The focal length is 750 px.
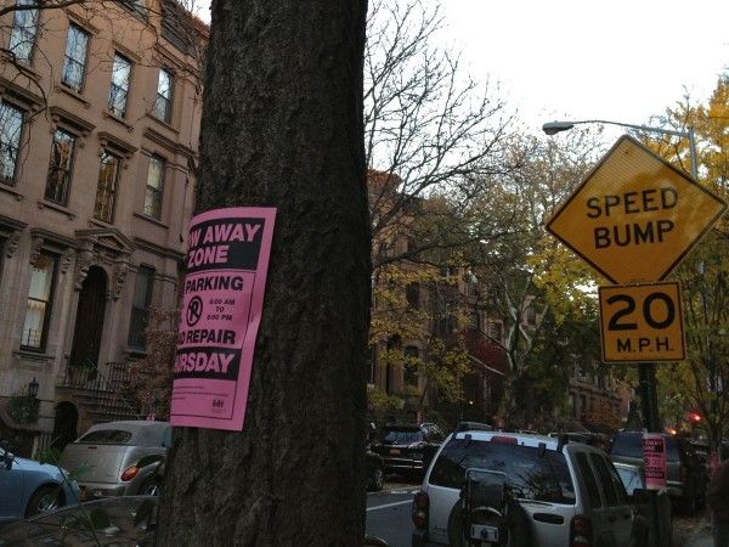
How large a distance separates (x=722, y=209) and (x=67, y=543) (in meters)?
4.90

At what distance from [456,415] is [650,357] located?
37849mm

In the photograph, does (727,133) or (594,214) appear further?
(727,133)

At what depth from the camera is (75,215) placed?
69.8ft

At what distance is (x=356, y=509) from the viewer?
2027 mm

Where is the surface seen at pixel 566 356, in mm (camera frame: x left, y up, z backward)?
(-9762, -4016, -36031)

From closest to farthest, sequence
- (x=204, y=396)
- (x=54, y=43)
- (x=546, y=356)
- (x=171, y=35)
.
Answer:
(x=204, y=396)
(x=54, y=43)
(x=171, y=35)
(x=546, y=356)

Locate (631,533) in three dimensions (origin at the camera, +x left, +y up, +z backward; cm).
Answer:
(-288, -280, -806)

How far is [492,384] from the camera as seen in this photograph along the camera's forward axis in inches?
1818

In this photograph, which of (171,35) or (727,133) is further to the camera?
(171,35)

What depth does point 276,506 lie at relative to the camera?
6.17 ft

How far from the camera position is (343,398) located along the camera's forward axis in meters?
2.02

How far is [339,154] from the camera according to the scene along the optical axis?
7.14 feet

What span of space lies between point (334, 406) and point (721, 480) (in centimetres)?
769

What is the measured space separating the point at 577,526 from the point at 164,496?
561cm

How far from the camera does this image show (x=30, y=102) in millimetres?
19906

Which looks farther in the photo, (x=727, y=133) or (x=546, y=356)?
(x=546, y=356)

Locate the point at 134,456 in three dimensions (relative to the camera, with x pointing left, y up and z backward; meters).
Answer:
(3.81, -3.02, -12.35)

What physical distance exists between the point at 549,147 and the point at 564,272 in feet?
34.6

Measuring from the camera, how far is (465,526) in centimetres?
668

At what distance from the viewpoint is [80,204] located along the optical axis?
70.4 feet

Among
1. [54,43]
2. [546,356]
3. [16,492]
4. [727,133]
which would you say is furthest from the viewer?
[546,356]

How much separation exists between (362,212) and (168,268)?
77.2 feet
